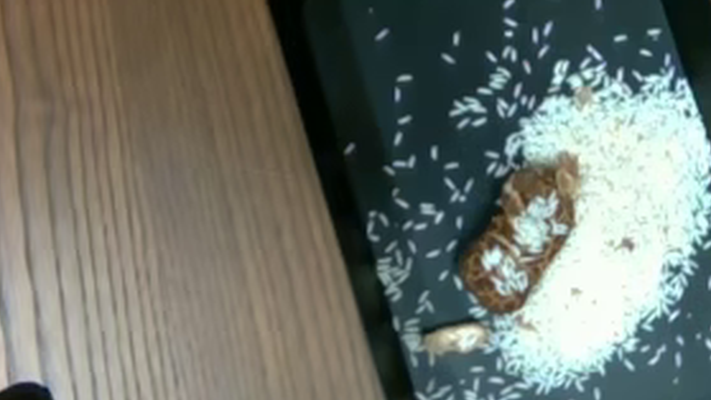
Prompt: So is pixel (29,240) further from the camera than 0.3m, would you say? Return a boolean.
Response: true

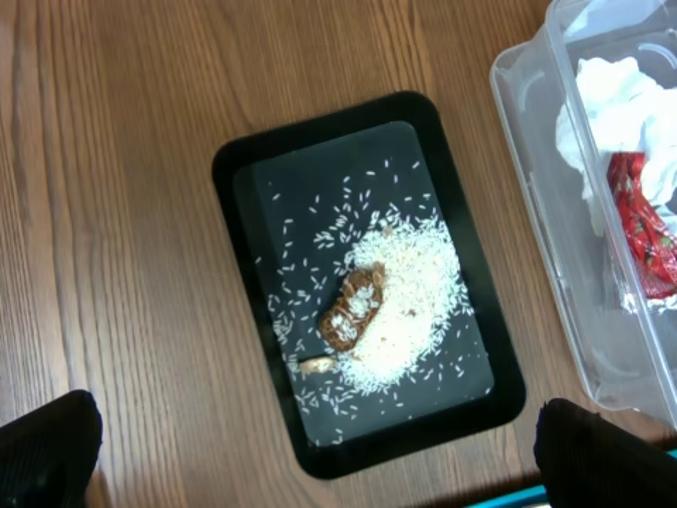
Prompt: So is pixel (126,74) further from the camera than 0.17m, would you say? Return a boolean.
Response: true

